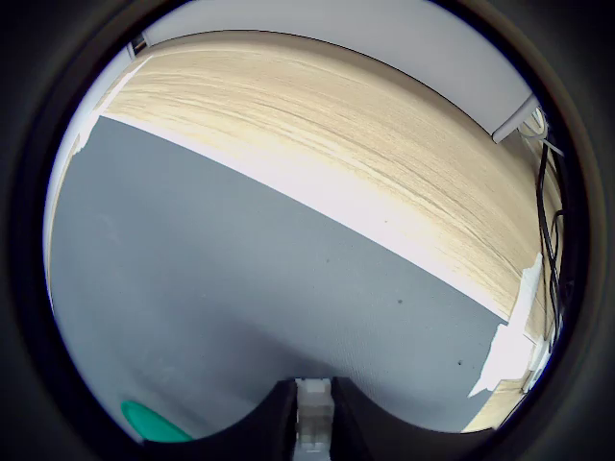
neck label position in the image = No neck label in view
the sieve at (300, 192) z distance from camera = No sieve in view
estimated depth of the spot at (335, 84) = 0.11m
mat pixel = (240, 299)
